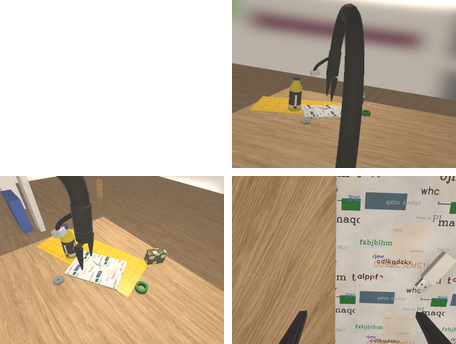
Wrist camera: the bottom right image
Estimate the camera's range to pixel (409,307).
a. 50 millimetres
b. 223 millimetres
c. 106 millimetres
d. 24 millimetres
b. 223 millimetres
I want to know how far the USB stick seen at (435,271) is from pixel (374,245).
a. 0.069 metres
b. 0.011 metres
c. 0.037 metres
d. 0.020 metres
a. 0.069 metres
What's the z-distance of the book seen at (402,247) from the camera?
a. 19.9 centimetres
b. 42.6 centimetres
a. 19.9 centimetres
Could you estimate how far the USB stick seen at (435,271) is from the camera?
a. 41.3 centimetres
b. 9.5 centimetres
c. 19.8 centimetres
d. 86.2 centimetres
c. 19.8 centimetres
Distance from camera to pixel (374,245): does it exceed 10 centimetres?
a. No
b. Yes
b. Yes
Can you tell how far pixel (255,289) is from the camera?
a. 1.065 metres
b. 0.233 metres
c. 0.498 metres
b. 0.233 metres
